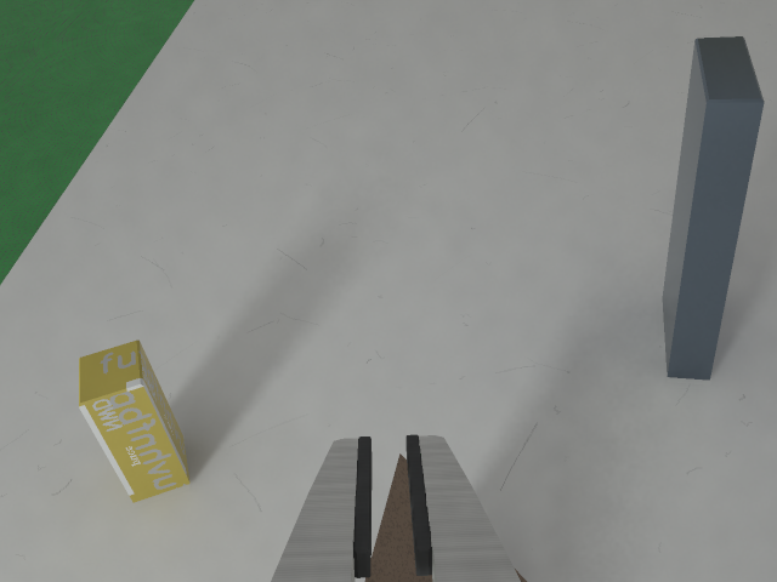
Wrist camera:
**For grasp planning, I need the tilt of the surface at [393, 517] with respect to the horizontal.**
59 deg.

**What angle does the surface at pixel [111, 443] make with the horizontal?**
90 deg.

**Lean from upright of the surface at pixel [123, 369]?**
90 deg.

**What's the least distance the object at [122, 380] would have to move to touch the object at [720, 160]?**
196mm.

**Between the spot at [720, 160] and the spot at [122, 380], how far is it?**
215mm.

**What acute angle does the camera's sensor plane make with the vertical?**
38 deg.

